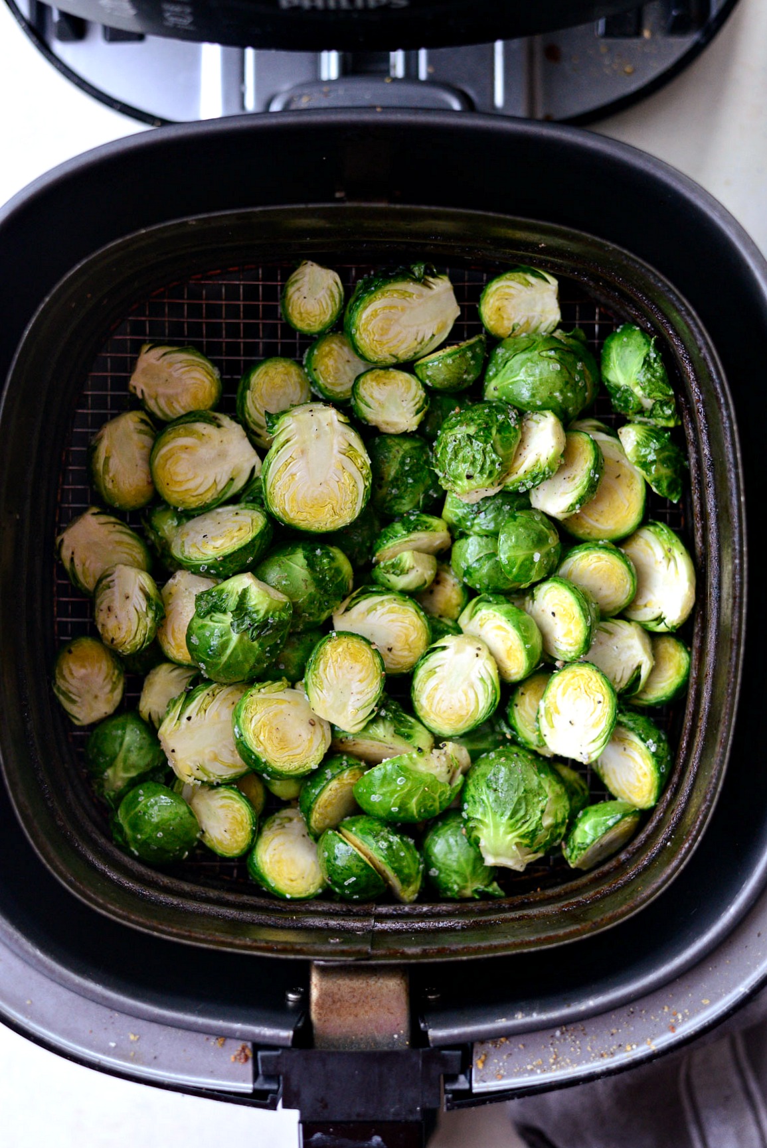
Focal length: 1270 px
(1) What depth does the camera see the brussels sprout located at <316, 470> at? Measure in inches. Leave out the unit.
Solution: 15.7
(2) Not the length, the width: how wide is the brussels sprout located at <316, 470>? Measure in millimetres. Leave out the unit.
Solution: 34
